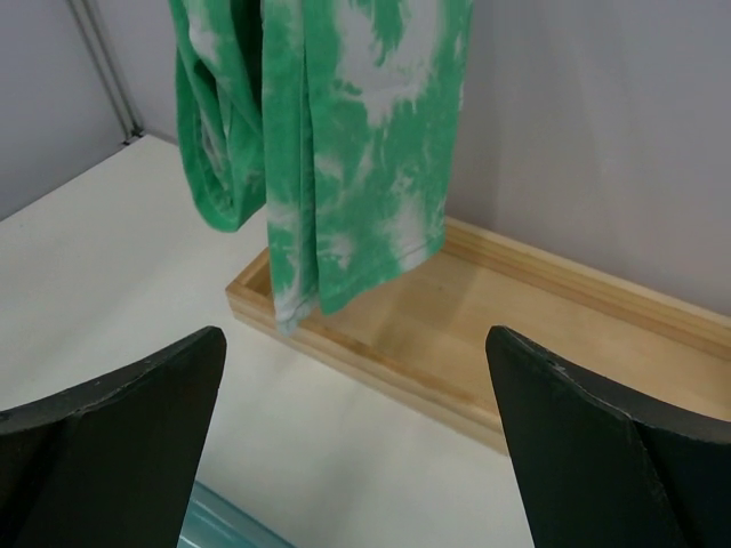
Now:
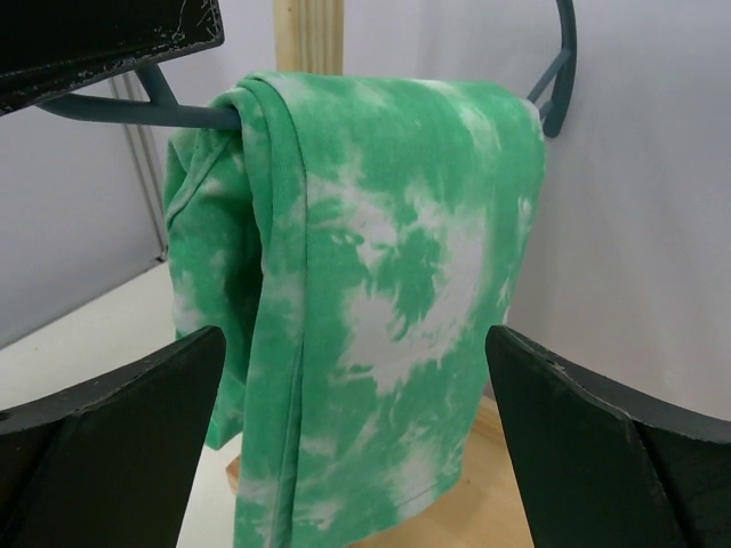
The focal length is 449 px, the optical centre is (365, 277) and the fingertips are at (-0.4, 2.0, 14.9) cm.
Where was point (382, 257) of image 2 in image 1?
out of view
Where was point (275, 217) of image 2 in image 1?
out of view
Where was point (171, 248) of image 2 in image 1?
out of view
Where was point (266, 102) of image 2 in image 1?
out of view
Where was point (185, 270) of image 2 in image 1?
out of view
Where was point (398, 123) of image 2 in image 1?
out of view
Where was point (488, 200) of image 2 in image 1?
out of view
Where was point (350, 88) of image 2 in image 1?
out of view
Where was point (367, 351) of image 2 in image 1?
[356, 70]
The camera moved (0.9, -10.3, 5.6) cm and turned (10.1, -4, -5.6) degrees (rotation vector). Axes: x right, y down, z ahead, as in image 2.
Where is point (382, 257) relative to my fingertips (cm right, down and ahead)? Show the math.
Match in image 1: out of view, so can't triangulate
Depth by eye ≈ 17.9 cm
Right of the camera = (x − centre x) × depth ÷ focal length = (382 − 365) × 17.9 ÷ 449 = 0.7 cm
Down from the camera = (y − centre y) × depth ÷ focal length = (257 − 277) × 17.9 ÷ 449 = -0.8 cm
From the fingertips = (right, down, depth) − fingertips = (0.7, -0.8, 17.9) − (-0.4, 2.0, 14.9) = (1.1, -2.8, 3.0) cm
Between the fingers? no
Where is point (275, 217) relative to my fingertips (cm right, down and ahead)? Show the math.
Match in image 1: out of view, so can't triangulate
Depth by eye ≈ 15.1 cm
Right of the camera = (x − centre x) × depth ÷ focal length = (275 − 365) × 15.1 ÷ 449 = -3.0 cm
Down from the camera = (y − centre y) × depth ÷ focal length = (217 − 277) × 15.1 ÷ 449 = -2.0 cm
From the fingertips = (right, down, depth) − fingertips = (-3.0, -2.0, 15.1) − (-0.4, 2.0, 14.9) = (-2.6, -4.0, 0.2) cm
Between the fingers? no
